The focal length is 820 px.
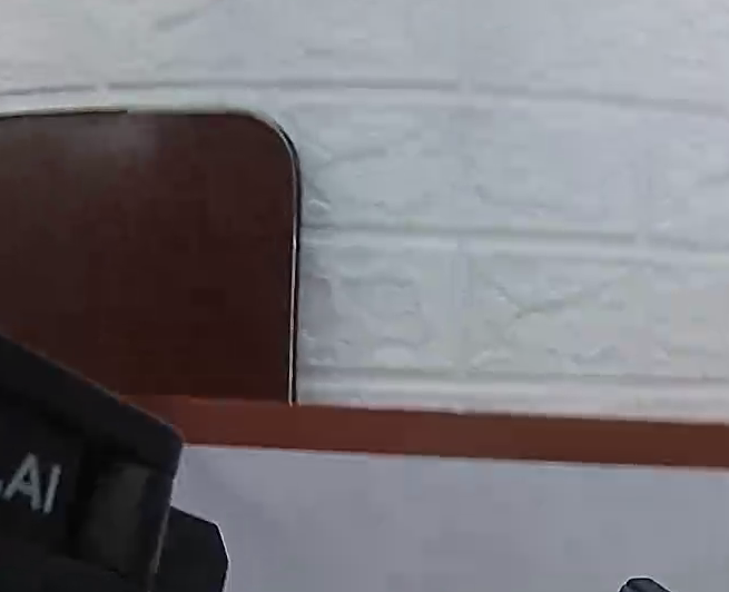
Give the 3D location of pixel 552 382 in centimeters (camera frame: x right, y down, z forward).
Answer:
(10.1, 4.6, 43.4)

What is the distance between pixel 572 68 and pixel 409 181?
10.8cm

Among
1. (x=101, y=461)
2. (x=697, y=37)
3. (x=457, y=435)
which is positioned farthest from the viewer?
(x=697, y=37)

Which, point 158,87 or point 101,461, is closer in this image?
point 101,461

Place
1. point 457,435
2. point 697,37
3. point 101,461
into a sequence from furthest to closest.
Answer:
point 697,37 → point 457,435 → point 101,461

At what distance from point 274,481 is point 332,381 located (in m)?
0.15

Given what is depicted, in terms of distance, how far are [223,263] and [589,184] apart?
19.5cm

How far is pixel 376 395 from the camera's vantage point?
43.6 cm

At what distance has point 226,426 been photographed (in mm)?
288

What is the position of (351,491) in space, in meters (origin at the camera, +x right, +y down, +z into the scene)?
(-0.005, 0.068, 0.284)

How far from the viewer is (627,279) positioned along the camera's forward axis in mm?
429

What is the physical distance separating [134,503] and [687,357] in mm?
412

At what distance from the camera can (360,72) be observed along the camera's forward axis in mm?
422

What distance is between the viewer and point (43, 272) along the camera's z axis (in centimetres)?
40.9

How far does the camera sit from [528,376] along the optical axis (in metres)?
0.43

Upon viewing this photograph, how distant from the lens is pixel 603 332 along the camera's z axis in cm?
43.1

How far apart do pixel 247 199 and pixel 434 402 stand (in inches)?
5.69

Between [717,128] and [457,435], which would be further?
[717,128]

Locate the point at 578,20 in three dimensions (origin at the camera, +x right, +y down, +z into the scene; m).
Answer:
(0.112, -0.151, 0.418)

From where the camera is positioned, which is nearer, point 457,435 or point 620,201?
point 457,435

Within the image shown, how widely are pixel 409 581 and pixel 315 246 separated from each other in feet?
0.65

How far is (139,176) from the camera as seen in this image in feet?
1.33

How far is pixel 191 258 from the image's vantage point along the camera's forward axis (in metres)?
0.41
